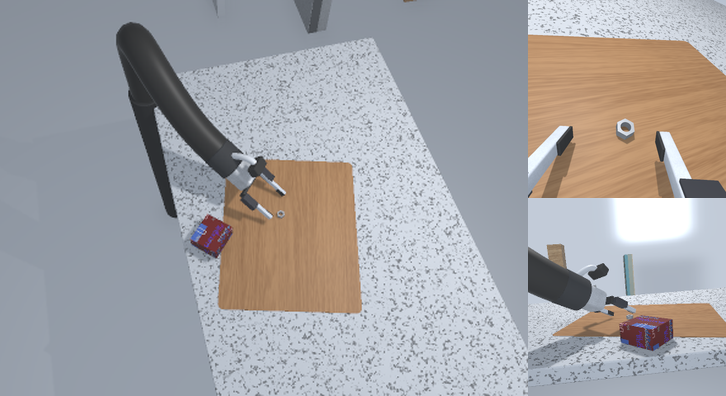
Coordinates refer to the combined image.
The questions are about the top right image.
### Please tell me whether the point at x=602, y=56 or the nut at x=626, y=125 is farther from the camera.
The point at x=602, y=56.

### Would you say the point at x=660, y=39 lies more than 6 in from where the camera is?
Yes.

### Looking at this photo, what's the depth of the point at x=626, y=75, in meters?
0.197 m.

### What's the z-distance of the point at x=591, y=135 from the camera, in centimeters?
12.8 cm.

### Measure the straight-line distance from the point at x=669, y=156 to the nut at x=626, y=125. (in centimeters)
6.1 cm.

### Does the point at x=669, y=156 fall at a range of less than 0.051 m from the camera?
No.

